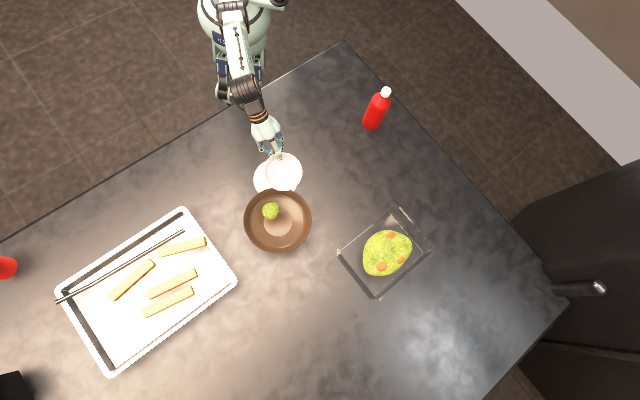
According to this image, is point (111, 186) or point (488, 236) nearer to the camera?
point (111, 186)

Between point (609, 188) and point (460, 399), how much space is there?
48.50 inches

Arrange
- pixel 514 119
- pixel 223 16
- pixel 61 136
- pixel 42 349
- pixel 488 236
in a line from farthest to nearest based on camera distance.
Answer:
1. pixel 514 119
2. pixel 61 136
3. pixel 488 236
4. pixel 42 349
5. pixel 223 16

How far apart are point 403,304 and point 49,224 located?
1.36m

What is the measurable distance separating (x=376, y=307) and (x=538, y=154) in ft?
6.89

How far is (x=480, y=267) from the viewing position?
1426 millimetres

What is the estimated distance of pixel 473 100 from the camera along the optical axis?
8.964 feet

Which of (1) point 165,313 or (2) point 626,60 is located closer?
(1) point 165,313

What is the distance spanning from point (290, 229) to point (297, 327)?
1.200 feet

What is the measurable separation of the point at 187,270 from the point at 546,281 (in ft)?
4.69

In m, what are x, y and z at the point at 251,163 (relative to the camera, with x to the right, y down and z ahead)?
(-0.284, -0.151, 1.445)

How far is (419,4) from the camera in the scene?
9.691 ft

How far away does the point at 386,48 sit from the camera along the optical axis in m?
2.78

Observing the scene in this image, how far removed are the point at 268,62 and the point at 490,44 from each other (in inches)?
72.97

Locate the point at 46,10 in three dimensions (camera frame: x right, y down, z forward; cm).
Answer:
(-199.0, -137.9, 254.0)

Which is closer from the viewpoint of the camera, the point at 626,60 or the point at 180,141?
the point at 180,141

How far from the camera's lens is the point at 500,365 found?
1.32 meters

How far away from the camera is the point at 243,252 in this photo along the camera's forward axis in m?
1.34

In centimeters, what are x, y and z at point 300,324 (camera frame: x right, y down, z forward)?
(-7.2, 45.9, 128.6)

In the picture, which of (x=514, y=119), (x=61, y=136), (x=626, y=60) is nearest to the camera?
(x=61, y=136)

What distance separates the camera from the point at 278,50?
8.739 ft

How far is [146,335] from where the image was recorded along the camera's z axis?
47.79 inches

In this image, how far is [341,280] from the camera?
134.9cm
